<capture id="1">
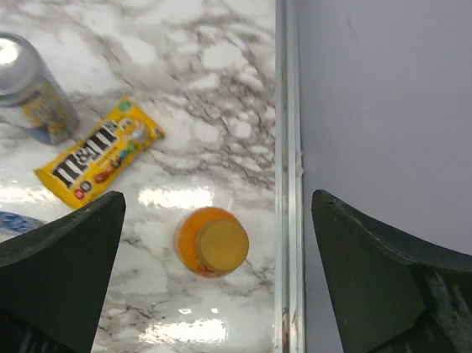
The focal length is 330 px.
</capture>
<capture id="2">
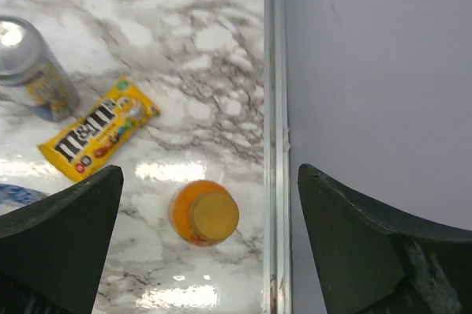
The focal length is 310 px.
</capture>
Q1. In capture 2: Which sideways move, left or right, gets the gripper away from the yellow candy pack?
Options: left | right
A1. right

